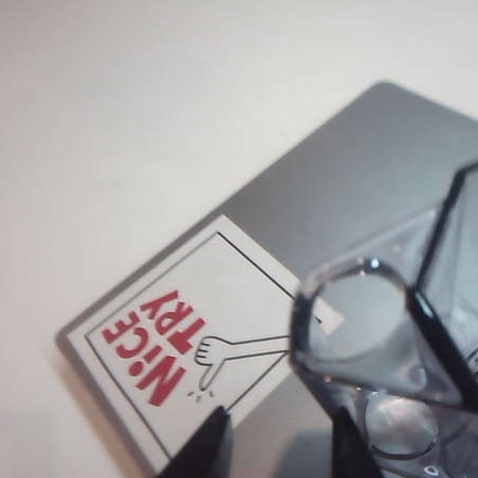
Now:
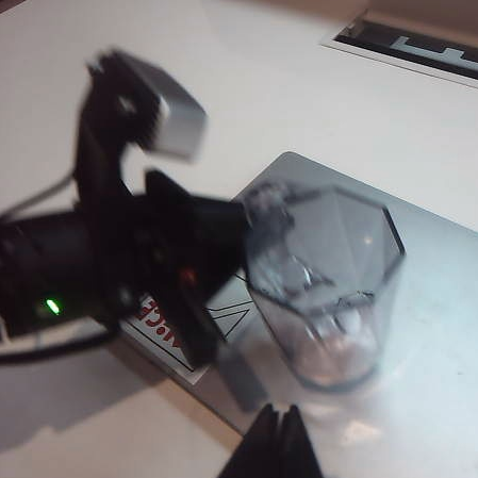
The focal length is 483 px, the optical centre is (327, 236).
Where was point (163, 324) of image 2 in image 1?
[142, 356]
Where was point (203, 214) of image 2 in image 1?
moved
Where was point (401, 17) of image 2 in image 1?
out of view
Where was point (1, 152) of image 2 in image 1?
[10, 78]
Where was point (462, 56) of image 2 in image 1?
out of view
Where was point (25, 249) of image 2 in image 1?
moved
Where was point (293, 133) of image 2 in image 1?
[394, 59]
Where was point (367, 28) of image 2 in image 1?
out of view
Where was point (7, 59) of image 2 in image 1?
out of view
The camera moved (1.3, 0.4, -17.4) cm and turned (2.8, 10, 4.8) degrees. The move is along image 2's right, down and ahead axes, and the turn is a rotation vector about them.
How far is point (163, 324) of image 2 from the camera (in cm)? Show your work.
Same point in image 1: (142, 356)
Lens distortion: small
Corrected for the turn = (142, 356) rotated by (-2.8, -10, -4.8) degrees = (47, 414)
Parallax in x = 47 - 163 = -116 px
Pixels from centre = 47 - 327 = -280 px
Depth = (focal length * move right - pixels from centre * move ahead) / parallax = (483 * 1.3 - (-280) * (-17.4)) / (-116) = (627.9 - 4872) / (-116) = -4244.1 / (-116) = 36.6 cm
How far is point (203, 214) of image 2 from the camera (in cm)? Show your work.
Same point in image 1: it moved, so can't triangulate
Depth by eye ~ 26.6 cm
